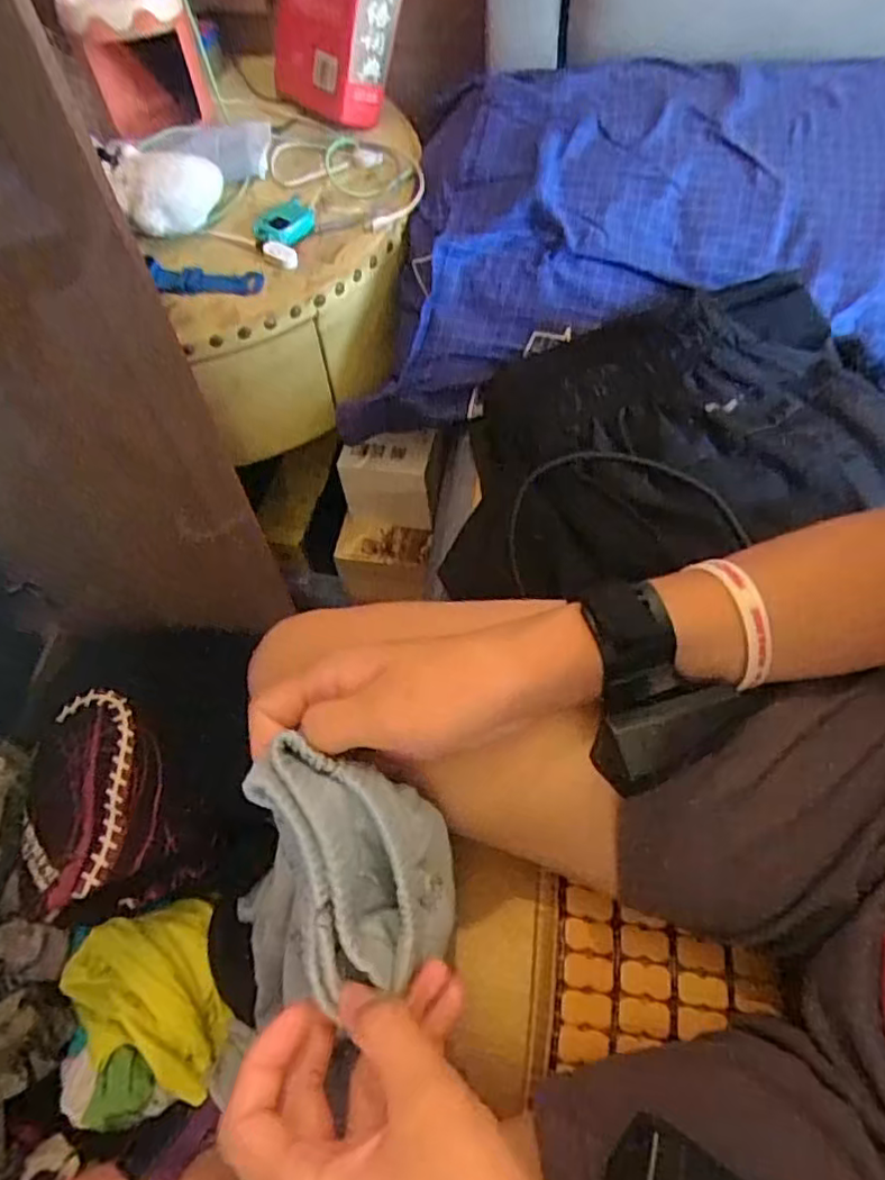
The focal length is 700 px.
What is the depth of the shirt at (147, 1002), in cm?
69.9
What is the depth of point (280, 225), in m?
0.59
